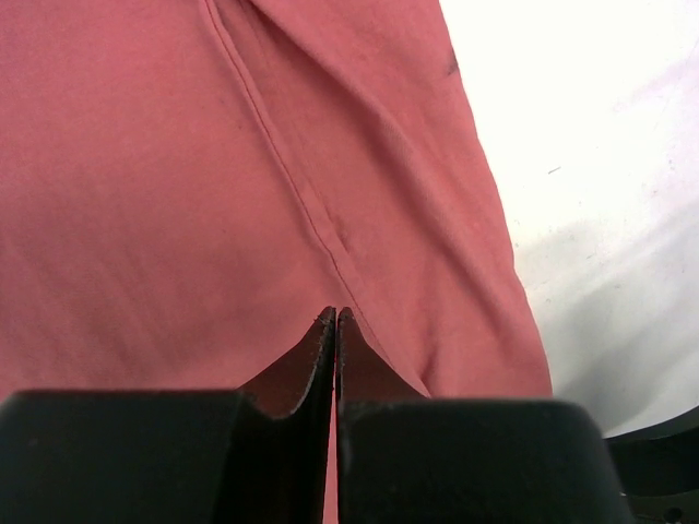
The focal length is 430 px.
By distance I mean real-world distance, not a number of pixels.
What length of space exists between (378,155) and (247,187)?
0.059 m

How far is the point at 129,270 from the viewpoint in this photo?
16.4 centimetres

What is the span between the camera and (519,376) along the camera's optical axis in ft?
0.796

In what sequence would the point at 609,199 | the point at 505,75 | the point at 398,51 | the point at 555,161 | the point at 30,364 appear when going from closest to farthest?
1. the point at 30,364
2. the point at 398,51
3. the point at 505,75
4. the point at 555,161
5. the point at 609,199

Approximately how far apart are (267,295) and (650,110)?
9.77 inches

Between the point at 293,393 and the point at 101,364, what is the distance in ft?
0.412

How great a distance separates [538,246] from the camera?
9.53 inches

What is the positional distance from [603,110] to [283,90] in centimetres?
18.3

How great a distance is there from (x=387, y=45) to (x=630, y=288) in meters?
0.224

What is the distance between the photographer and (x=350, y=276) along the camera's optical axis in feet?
0.641

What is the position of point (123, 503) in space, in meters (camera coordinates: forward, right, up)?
(0.029, -0.016, -0.016)

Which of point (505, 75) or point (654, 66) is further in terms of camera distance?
point (654, 66)

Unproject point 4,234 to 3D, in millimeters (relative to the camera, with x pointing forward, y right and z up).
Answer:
(148, -123, 11)

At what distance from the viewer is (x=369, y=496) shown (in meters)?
0.030

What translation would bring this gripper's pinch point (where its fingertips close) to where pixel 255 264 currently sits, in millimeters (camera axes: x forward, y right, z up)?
(31, -34, 25)

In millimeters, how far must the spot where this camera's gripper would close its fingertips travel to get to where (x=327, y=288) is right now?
48

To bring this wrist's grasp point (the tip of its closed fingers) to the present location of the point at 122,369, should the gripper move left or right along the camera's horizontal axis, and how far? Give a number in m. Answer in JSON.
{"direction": "left", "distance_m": 0.086}

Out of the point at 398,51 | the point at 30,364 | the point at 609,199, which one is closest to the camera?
the point at 30,364

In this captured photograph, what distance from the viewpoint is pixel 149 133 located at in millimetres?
158

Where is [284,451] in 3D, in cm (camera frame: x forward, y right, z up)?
(4.9, -0.8, -2.2)

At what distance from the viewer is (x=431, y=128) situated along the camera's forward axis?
7.78 inches

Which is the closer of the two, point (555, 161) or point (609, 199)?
point (555, 161)

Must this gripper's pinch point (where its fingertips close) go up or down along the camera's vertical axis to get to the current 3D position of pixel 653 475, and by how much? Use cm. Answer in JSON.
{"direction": "down", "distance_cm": 10.2}

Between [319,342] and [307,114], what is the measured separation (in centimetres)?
10.6

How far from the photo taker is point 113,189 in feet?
0.515

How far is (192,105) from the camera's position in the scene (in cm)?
16.1

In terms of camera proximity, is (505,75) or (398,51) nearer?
(398,51)
